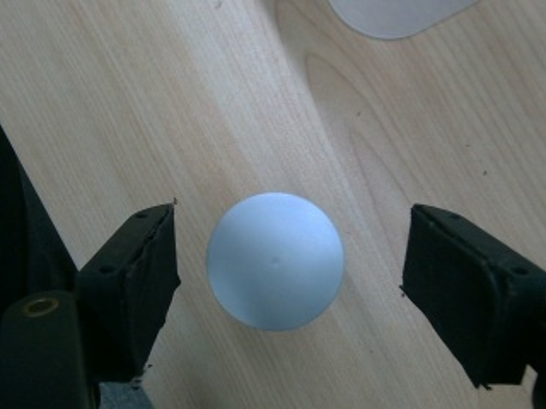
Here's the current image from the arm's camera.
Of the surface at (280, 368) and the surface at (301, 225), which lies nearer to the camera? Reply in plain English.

Checking the surface at (280, 368) against the surface at (301, 225), the one with less depth is the surface at (301, 225).

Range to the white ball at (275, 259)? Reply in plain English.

In this image, the depth of the white ball at (275, 259) is roughly 10.6 centimeters.

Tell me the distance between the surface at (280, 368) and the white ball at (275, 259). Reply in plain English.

distance from the surface at (280, 368) to the white ball at (275, 259) is roughly 7.6 centimeters

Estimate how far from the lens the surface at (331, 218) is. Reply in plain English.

The surface at (331, 218) has a depth from the camera of 16.2 centimeters.

